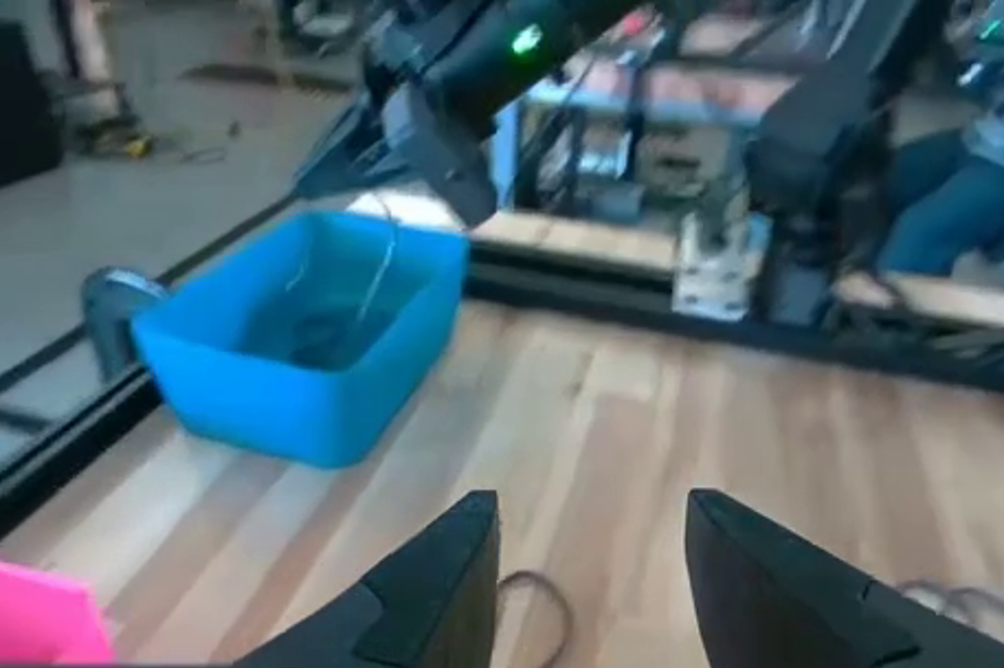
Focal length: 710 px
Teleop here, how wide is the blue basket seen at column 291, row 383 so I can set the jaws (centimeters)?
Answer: 15.6 cm
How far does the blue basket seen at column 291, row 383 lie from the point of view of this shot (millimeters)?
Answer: 340 mm
